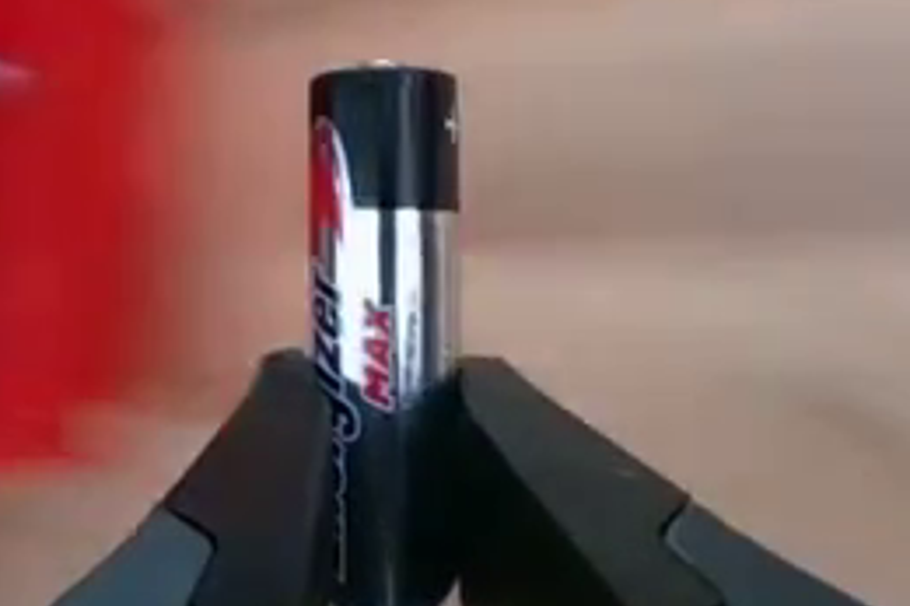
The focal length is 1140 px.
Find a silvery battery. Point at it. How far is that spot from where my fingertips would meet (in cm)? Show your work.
Where the fingertips would meet: pixel (410, 410), depth ≈ 10.9 cm
Silvery battery: pixel (383, 106), depth ≈ 9.3 cm
Ahead = object depth − fingertip depth = 9.3 − 10.9 = -1.6 cm
Right of the fingertips ≈ -0.4 cm
Down from the fingertips ≈ -2.7 cm
Distance = √(ahead² + right² + down²) = √((-1.6)² + (-0.4)² + (-2.7)²) = 3.2 cm
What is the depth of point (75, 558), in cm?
21.0
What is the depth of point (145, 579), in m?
0.064
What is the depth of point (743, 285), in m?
0.162
